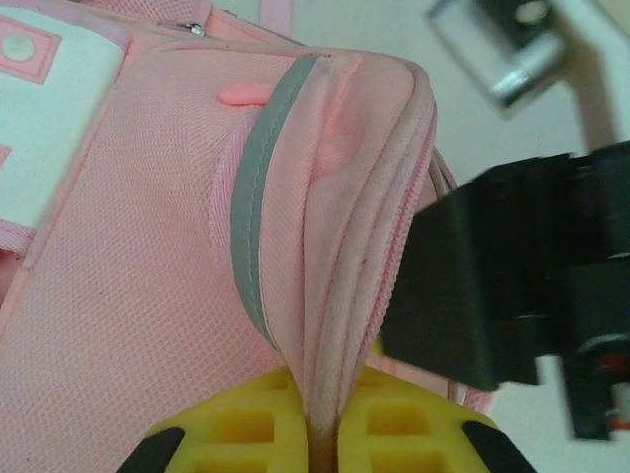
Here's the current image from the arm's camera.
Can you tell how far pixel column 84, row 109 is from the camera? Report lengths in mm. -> The distance between the lens and pixel column 84, row 109 is 189 millimetres.
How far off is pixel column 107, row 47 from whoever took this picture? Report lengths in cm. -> In this image, the depth of pixel column 107, row 47 is roughly 20.1 centimetres.
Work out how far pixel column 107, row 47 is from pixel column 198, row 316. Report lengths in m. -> The real-world distance between pixel column 107, row 47 and pixel column 198, row 316 is approximately 0.149 metres.
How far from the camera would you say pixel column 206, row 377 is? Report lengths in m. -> From where the picture was taken, pixel column 206, row 377 is about 0.153 metres away.
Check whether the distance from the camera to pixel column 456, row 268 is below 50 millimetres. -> no
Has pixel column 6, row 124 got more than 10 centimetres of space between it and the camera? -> yes
